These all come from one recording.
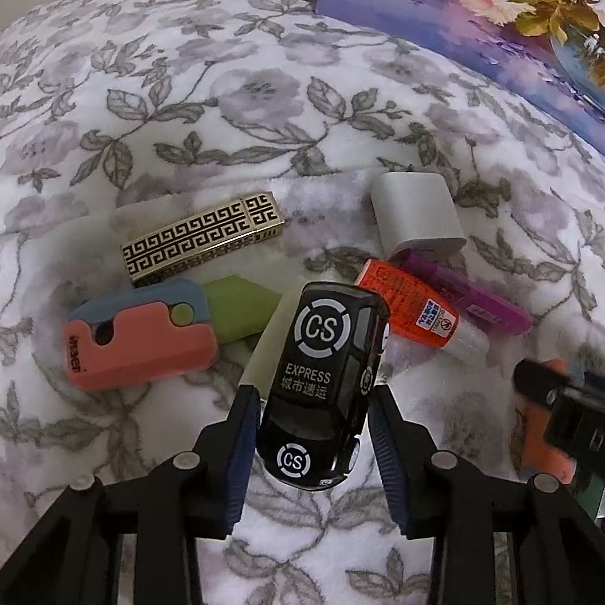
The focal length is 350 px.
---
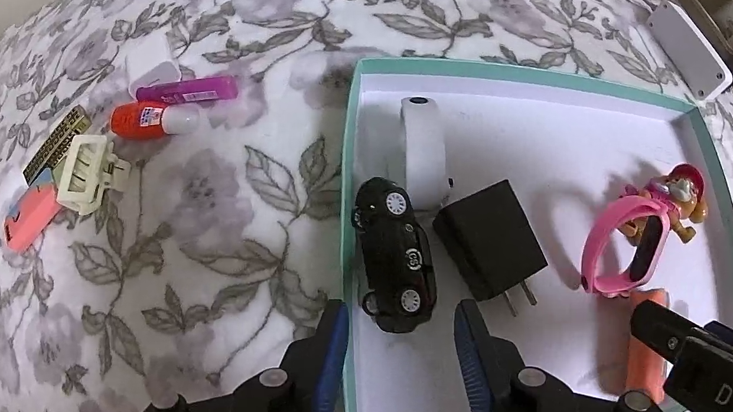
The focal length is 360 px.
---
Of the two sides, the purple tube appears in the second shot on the left.
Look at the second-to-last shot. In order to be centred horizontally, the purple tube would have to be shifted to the left.
